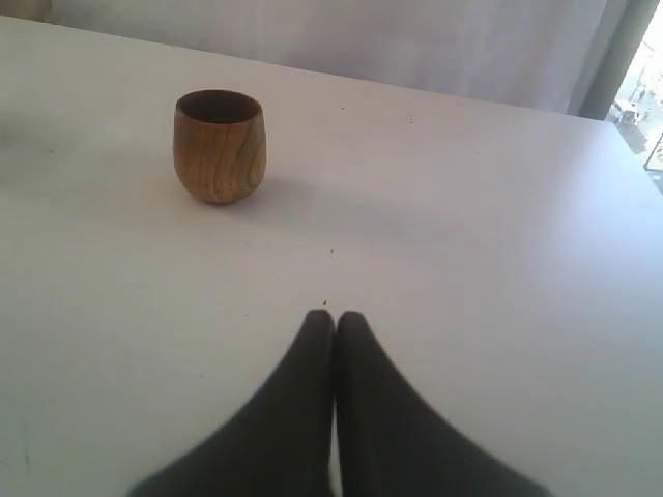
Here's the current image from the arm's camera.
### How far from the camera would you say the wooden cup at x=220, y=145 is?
about 384 mm

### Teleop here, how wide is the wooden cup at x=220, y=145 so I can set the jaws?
about 71 mm

